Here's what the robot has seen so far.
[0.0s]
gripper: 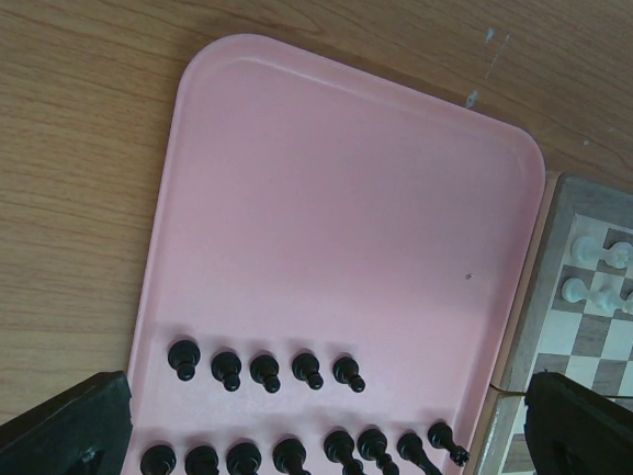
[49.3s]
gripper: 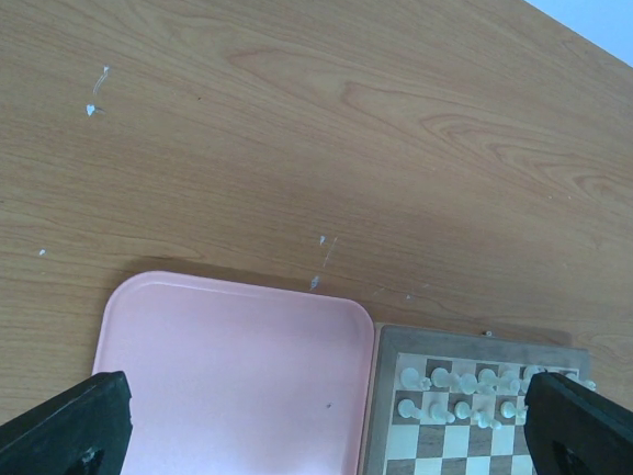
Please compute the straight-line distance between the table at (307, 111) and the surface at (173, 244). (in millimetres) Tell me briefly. About 163mm.
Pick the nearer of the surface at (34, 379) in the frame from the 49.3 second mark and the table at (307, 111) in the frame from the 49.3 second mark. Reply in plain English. Closer: the surface at (34, 379) in the frame from the 49.3 second mark
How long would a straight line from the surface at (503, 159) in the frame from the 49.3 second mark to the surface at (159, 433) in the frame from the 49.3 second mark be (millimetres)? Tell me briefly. 433mm or so.
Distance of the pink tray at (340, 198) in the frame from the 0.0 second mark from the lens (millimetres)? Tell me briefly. Around 234mm.
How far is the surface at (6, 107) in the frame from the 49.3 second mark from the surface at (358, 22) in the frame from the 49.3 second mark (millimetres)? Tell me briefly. Roughly 299mm.
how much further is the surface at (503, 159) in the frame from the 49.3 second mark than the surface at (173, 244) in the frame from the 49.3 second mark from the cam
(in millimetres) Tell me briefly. 148mm farther.
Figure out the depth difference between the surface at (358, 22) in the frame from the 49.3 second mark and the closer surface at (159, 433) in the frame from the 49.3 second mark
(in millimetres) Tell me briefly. 96mm farther.
